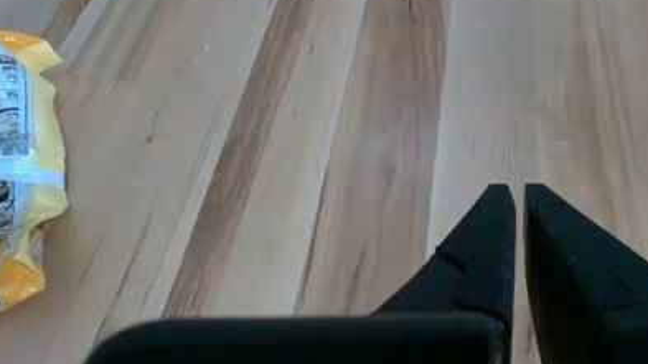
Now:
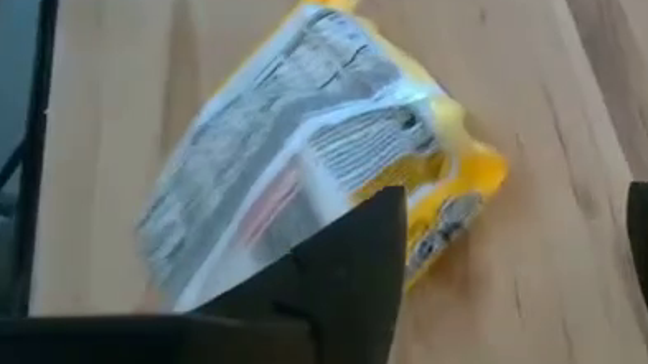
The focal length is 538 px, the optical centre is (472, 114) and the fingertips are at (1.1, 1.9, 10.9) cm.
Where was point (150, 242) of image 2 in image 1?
out of view
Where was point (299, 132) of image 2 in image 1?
out of view
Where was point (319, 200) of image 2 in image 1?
out of view
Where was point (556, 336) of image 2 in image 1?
out of view
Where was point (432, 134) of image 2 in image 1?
[11, 219]
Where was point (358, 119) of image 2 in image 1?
out of view
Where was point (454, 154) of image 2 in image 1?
[8, 250]
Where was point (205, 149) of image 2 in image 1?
out of view
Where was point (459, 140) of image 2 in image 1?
[26, 238]
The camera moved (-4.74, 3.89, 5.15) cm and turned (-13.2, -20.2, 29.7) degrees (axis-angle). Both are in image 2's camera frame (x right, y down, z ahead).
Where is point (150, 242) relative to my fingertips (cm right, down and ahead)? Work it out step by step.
Same point in image 1: out of view, so can't triangulate
Depth ≈ 20.8 cm
Right of the camera ≈ -12.6 cm
Down from the camera ≈ 5.0 cm
From the fingertips = (right, down, depth) − fingertips = (-12.6, 5.0, 20.8) − (1.1, 1.9, 10.9) = (-13.7, 3.1, 9.9) cm
Between the fingers? no
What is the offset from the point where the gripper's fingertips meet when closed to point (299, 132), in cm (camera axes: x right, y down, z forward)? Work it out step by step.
Same point in image 1: out of view, so can't triangulate
Depth ≈ 18.5 cm
Right of the camera = (x − centre x) × depth / focal length = (299 − 472) × 18.5 / 538 = -5.9 cm
Down from the camera = (y − centre y) × depth / focal length = (132 − 114) × 18.5 / 538 = 0.6 cm
From the fingertips = (right, down, depth) − fingertips = (-5.9, 0.6, 18.5) − (1.1, 1.9, 10.9) = (-7.0, -1.3, 7.6) cm
Between the fingers? no
